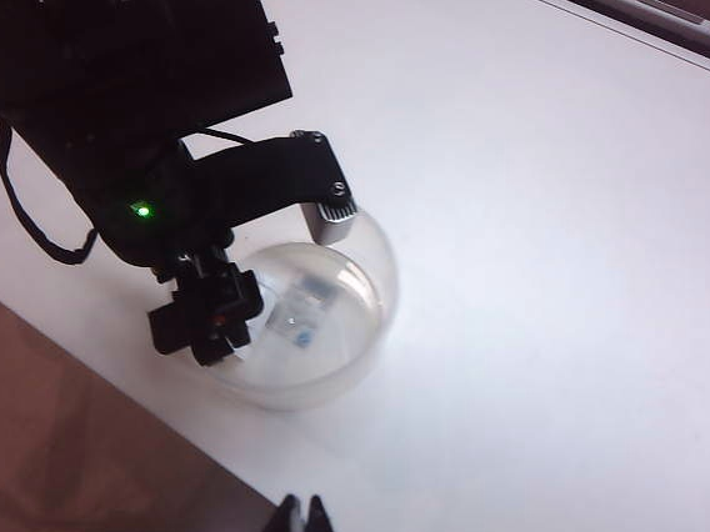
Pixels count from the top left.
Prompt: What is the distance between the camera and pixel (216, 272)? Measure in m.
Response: Approx. 0.315 meters

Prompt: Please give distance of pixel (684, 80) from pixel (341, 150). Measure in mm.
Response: Approx. 336 millimeters

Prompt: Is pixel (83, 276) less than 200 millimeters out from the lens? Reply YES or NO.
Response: NO

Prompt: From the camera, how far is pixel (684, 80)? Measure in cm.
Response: Approx. 55.1 centimeters

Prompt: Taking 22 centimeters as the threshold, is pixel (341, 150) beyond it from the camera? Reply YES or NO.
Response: YES

